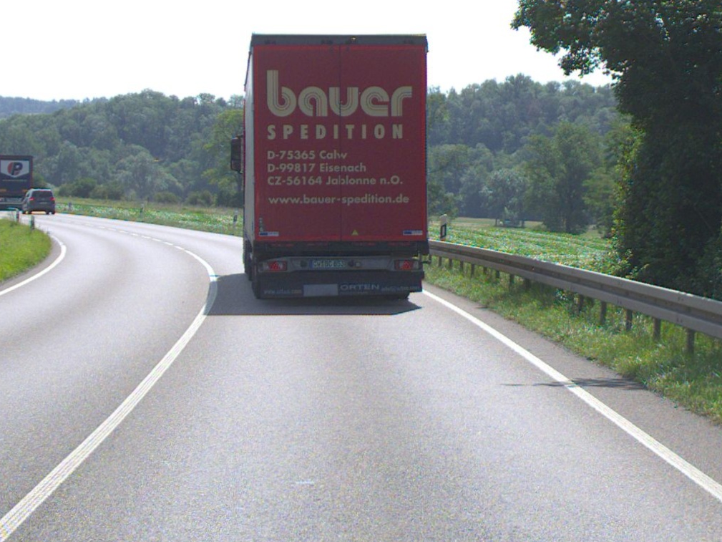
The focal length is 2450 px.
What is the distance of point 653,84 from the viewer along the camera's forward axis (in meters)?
36.5

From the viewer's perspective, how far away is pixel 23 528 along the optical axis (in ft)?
37.7

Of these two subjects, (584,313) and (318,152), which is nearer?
(584,313)

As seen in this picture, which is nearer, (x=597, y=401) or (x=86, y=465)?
(x=86, y=465)

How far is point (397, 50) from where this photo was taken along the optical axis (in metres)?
34.7

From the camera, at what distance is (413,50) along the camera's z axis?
34.7 m

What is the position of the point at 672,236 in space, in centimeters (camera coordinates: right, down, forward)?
(478, -52, 3749)

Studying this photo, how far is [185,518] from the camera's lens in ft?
38.8

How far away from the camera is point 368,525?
38.1ft

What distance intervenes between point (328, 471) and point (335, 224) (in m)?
20.8

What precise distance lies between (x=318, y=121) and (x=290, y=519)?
23.1 meters

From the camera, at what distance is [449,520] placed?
471 inches

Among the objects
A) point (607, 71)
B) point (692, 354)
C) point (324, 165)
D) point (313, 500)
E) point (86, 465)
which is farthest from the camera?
point (607, 71)

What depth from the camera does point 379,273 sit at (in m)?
34.9

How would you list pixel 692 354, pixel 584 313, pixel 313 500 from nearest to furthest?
pixel 313 500, pixel 692 354, pixel 584 313

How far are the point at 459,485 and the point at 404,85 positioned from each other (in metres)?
21.6

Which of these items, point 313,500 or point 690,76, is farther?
point 690,76

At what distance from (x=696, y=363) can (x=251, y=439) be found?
6.17m

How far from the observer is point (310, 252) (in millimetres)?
35413

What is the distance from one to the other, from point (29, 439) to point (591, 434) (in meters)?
3.75

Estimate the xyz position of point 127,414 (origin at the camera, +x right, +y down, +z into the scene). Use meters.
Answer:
(-1.68, 1.02, 17.65)

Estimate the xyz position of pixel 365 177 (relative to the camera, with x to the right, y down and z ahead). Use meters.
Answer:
(0.06, -1.32, 34.73)

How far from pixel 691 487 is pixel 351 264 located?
21941 millimetres
